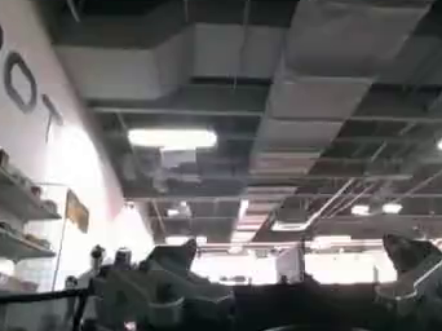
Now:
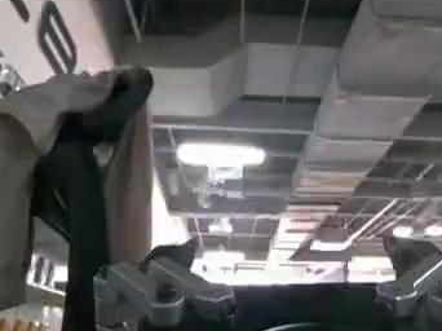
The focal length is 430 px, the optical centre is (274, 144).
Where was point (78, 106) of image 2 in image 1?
moved
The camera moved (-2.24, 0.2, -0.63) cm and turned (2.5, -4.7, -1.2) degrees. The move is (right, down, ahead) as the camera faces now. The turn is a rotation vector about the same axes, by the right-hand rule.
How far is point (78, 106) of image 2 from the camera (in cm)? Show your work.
In image 1: it moved, so can't triangulate
Estimated depth: about 22.1 cm
